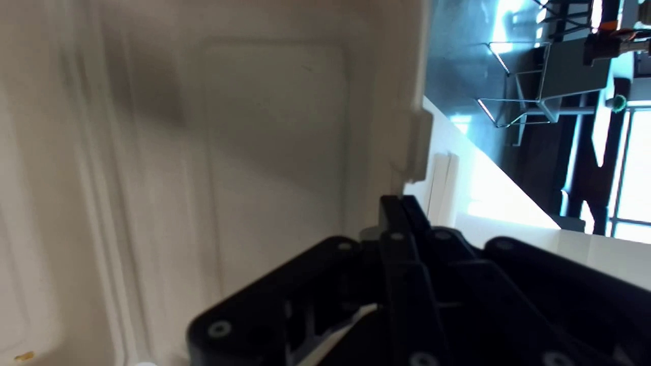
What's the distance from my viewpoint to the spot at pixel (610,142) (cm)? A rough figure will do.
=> 266
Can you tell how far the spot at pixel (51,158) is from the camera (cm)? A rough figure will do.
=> 19
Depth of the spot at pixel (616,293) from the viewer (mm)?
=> 97
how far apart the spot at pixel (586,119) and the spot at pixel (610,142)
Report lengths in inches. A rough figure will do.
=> 9
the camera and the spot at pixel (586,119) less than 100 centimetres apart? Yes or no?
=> No.
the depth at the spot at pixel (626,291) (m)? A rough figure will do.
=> 0.10
